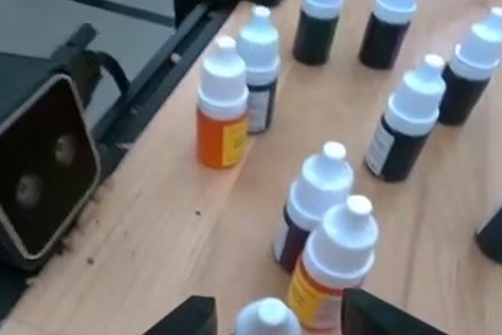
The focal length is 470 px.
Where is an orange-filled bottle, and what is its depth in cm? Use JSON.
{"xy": [222, 88], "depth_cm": 15.5}
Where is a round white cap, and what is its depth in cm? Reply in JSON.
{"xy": [321, 189], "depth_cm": 12.3}
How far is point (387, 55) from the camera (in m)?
0.23
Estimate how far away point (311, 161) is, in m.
0.13
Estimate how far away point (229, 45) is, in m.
0.15
